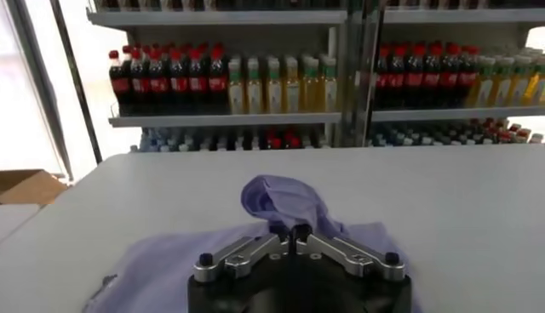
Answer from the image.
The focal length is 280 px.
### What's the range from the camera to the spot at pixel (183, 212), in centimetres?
About 39.5 cm.

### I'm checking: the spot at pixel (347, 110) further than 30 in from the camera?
yep

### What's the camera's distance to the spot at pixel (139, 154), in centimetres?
About 56.9 cm from the camera.

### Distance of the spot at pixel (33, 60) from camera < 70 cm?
nope

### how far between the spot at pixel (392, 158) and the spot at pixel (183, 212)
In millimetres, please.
My estimate is 395 mm.

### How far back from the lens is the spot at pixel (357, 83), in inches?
It's about 38.2 in away.

